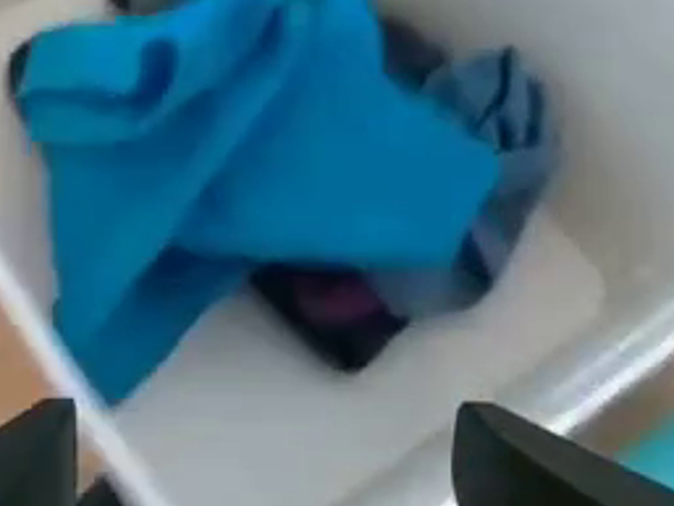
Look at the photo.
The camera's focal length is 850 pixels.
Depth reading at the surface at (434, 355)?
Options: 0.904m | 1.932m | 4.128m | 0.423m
0.423m

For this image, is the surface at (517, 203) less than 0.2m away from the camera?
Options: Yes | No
No

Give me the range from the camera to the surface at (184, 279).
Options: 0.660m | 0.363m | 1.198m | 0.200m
0.363m

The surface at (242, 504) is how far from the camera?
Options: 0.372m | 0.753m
0.372m

